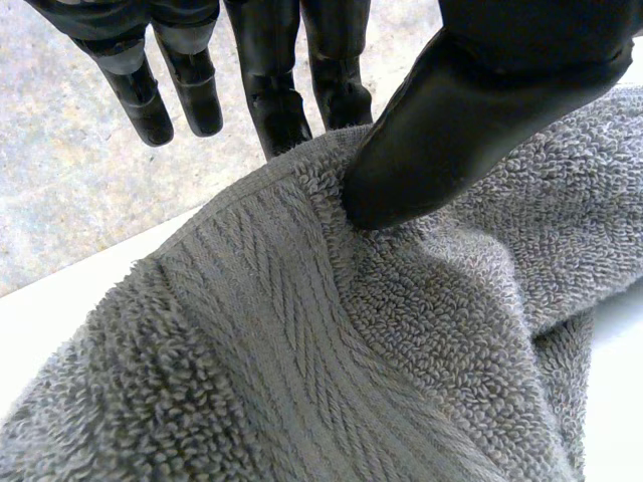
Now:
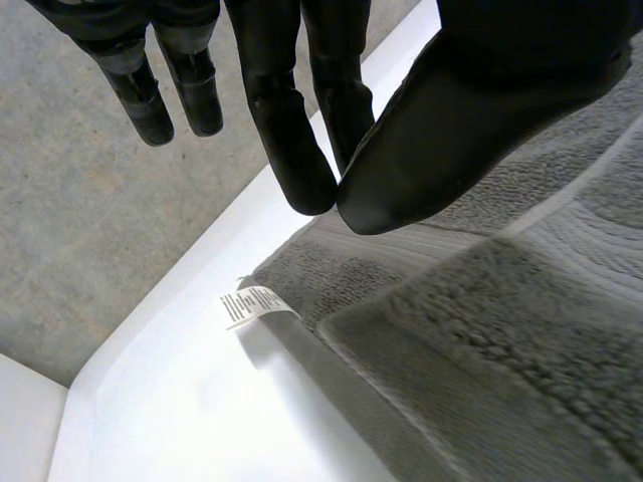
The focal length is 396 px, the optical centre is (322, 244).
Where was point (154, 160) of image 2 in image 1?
[122, 152]
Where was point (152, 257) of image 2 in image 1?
[83, 237]
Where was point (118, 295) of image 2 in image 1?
[34, 260]
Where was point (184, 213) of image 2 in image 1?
[131, 208]
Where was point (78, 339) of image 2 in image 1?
out of view
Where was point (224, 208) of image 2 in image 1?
[171, 217]
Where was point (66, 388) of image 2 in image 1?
out of view
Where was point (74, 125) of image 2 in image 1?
[60, 95]
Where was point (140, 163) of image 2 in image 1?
[107, 150]
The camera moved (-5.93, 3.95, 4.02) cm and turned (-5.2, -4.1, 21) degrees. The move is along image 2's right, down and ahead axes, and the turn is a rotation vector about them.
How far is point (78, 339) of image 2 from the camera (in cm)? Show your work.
In image 1: out of view, so can't triangulate
Depth: about 55.9 cm
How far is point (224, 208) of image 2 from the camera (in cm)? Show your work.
In image 1: (171, 217)
Lens distortion: small
Corrected for the turn = (171, 217) rotated by (5.2, 4.1, -21) degrees = (195, 232)
Parallax in x = 195 - 224 = -29 px
Pixels from centre = 195 - 322 = -127 px
Depth = (focal length * move right - pixels from centre * move ahead) / parallax = (396 * (-5.93) - (-127) * 4.02) / (-29) = (-2348.28 - (-510.54)) / (-29) = -1837.74 / (-29) = 63.4 cm
